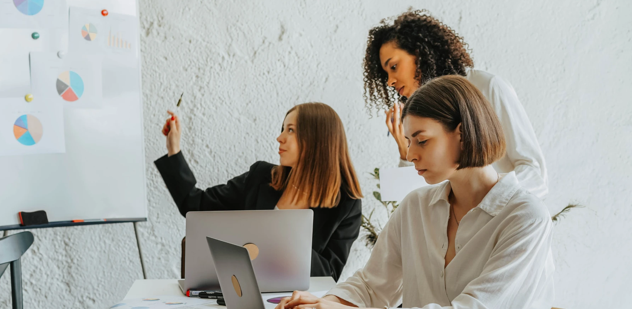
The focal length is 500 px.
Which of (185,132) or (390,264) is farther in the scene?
(185,132)

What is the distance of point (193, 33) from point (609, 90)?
2183mm

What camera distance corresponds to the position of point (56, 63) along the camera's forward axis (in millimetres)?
2028

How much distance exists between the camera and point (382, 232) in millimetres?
1268

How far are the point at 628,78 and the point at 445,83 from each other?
7.01ft

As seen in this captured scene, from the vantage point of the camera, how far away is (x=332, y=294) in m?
1.16

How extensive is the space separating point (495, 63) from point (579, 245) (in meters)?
1.06

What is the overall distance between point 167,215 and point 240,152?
46 cm

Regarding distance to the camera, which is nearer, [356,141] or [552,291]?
[552,291]

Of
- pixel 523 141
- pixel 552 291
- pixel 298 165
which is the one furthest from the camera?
pixel 298 165

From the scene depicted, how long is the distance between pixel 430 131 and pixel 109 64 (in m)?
1.58

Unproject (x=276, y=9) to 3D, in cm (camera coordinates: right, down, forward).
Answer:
(-20, -72, 249)

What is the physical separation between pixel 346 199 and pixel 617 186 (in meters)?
1.63

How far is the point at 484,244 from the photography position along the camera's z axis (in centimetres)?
103

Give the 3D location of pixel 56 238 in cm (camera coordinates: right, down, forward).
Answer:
(-121, 39, 232)

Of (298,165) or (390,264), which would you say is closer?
(390,264)

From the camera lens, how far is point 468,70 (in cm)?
179

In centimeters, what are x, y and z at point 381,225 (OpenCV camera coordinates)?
(34, 37, 258)

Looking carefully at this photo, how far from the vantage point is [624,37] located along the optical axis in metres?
2.65

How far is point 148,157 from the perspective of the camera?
7.90 feet

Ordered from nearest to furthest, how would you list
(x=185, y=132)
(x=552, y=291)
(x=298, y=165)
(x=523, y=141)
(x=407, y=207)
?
1. (x=552, y=291)
2. (x=407, y=207)
3. (x=523, y=141)
4. (x=298, y=165)
5. (x=185, y=132)

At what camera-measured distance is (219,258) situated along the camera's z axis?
3.14 ft

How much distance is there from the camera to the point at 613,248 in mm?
2664
